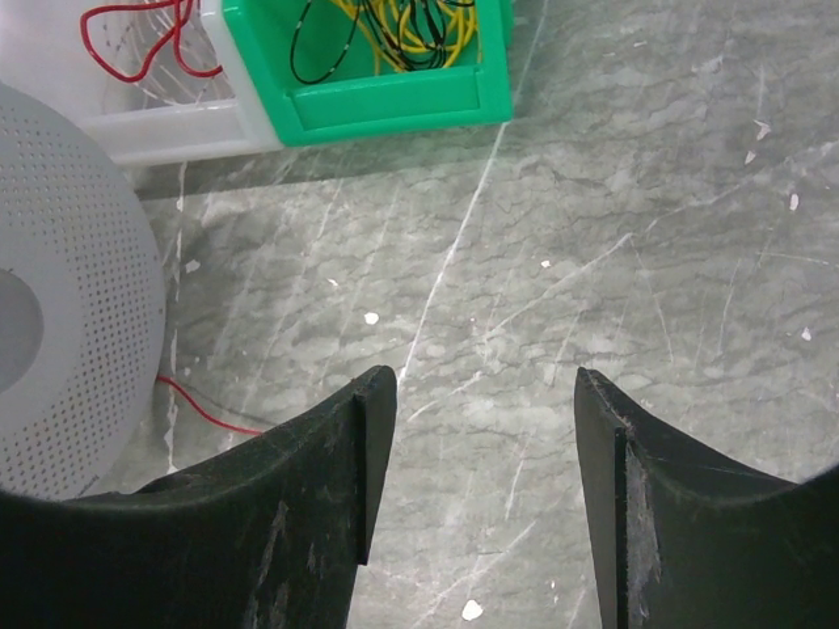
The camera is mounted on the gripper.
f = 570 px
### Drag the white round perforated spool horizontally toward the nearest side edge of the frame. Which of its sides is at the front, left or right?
left

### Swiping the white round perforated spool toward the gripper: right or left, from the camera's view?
right

